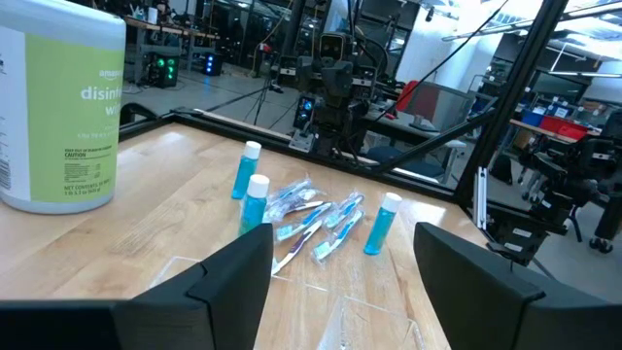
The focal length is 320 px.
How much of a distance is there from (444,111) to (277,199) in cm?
240.8

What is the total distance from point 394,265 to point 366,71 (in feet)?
1.11

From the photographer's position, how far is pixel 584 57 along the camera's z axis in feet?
14.67

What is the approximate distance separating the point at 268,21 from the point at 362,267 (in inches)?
214.02

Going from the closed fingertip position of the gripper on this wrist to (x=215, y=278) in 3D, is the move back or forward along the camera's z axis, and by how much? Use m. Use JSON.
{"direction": "back", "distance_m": 0.043}

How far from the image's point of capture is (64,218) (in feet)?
1.14

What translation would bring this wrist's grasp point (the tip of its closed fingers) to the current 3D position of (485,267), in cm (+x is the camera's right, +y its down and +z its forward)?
(2.9, 0.1, -3.8)

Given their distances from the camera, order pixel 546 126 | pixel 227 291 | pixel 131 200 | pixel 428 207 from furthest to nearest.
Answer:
1. pixel 546 126
2. pixel 428 207
3. pixel 131 200
4. pixel 227 291

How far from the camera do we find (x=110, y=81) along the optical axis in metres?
0.33

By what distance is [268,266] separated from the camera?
0.323 ft

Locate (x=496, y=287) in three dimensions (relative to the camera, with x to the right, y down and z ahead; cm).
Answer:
(3.9, 2.3, 6.6)

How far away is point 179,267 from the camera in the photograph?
1.081 feet

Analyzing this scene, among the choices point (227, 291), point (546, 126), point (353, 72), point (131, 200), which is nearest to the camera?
point (227, 291)

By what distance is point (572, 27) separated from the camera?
4.46 m

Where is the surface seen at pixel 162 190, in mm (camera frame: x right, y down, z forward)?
(-221, 17, 460)

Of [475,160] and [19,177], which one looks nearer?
[19,177]

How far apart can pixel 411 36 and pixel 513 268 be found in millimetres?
5312

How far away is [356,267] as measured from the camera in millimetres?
417

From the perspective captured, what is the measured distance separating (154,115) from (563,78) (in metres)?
5.88

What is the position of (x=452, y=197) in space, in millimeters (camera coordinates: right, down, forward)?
(344, 49, 778)

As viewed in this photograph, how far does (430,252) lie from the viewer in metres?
0.10

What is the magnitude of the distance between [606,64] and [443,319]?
19.989 ft

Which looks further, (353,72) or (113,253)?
(353,72)

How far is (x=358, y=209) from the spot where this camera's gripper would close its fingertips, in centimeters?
46.5

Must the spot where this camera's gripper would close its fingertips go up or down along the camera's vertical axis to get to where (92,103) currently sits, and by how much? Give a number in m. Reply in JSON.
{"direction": "up", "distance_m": 0.095}

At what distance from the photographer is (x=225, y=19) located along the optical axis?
201.84 inches

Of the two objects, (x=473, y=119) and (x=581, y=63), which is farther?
(x=581, y=63)
